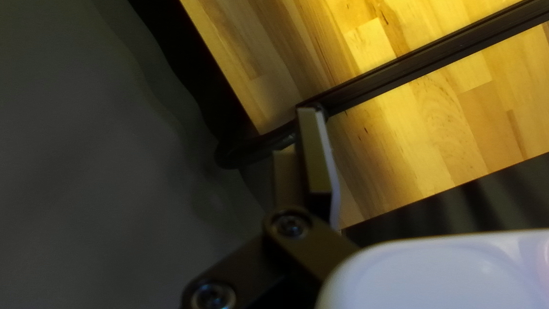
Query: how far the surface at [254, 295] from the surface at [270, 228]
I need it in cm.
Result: 1.4 cm.
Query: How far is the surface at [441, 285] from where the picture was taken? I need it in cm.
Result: 7.2 cm.
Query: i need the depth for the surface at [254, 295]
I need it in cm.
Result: 9.5 cm.
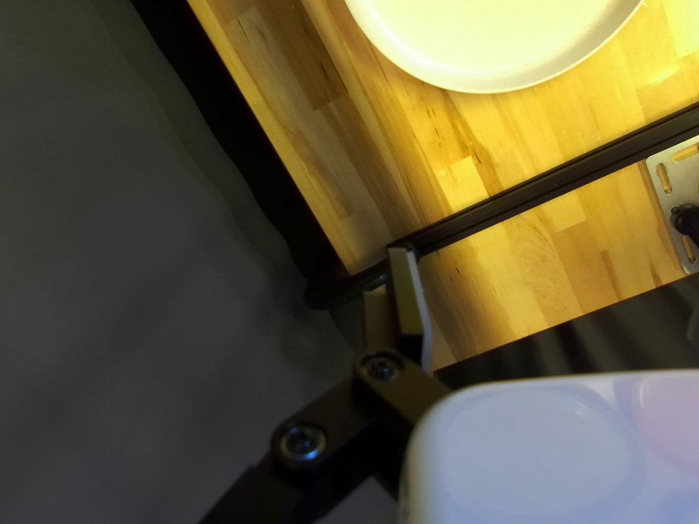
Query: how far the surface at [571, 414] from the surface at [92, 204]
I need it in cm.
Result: 39.1 cm.
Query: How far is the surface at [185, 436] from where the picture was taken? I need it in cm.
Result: 37.3 cm.
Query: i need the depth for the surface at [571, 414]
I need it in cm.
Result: 7.2 cm.
